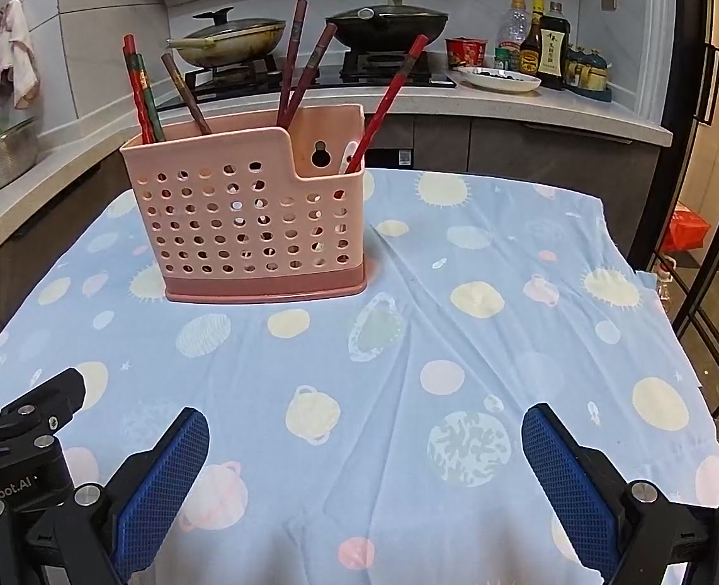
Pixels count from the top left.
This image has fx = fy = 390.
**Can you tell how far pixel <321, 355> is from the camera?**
27.5 cm.

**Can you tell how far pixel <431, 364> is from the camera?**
26.5 cm.

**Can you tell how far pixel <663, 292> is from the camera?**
101.4 cm.

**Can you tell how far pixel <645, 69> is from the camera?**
67.8 cm.

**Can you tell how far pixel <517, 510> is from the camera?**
17.9 cm.

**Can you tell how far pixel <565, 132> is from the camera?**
71.8 cm.

